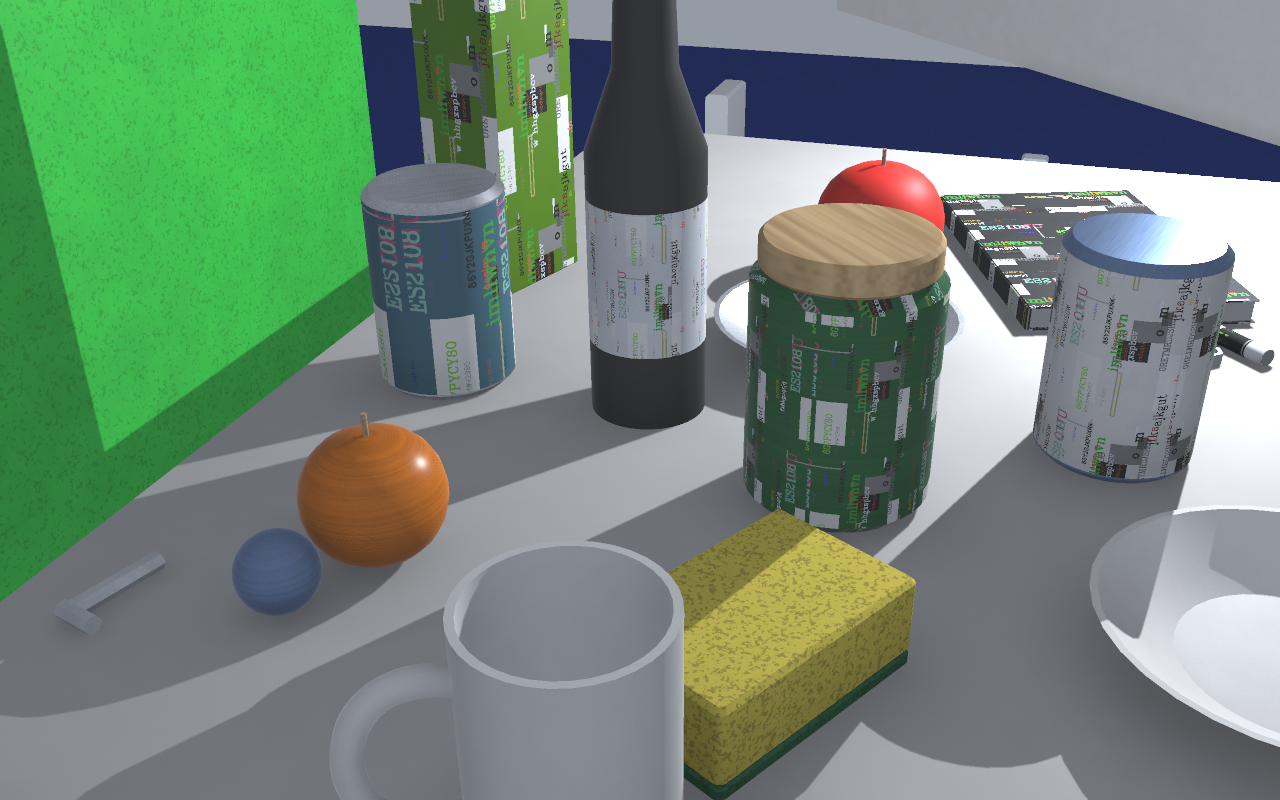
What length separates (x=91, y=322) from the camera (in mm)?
917

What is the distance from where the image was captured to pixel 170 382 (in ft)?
3.31

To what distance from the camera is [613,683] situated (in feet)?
1.11

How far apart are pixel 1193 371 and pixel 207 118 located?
2.509 ft

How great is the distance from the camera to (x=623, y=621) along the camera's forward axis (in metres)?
0.40

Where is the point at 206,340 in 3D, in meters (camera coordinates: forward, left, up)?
(1.045, 0.357, 0.049)

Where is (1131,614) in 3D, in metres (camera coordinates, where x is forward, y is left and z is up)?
(0.486, -0.188, -0.082)

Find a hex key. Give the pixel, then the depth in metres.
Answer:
(106,592), 0.522 metres

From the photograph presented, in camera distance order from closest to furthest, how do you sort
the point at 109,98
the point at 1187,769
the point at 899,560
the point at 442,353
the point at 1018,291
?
the point at 1187,769 → the point at 899,560 → the point at 442,353 → the point at 1018,291 → the point at 109,98

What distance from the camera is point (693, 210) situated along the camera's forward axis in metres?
0.60

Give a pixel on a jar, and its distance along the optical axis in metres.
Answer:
(844, 363), 0.517 metres

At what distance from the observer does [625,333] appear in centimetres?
62.5

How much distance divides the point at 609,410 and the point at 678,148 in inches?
5.59

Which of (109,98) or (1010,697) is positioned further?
(109,98)

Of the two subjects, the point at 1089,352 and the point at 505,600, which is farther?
the point at 1089,352

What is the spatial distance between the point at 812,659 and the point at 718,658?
1.28 inches

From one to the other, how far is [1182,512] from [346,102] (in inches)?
35.20

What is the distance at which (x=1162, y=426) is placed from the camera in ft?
1.90

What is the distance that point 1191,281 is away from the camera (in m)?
0.54
